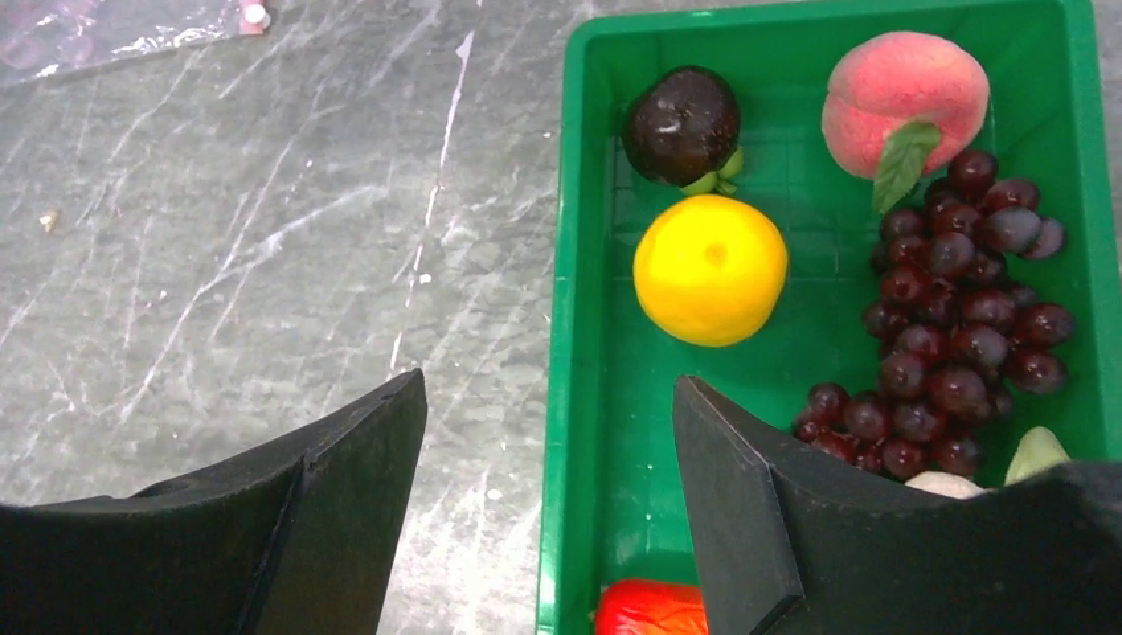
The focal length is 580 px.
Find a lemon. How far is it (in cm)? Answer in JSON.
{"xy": [709, 269], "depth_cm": 26.6}
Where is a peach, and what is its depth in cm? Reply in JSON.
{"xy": [905, 82], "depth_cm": 25.9}
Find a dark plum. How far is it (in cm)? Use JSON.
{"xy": [680, 122], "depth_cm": 29.2}
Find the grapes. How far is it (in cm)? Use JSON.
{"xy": [958, 319], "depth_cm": 26.5}
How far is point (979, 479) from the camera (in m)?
0.284
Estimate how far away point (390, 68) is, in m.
0.405
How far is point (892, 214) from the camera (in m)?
0.286
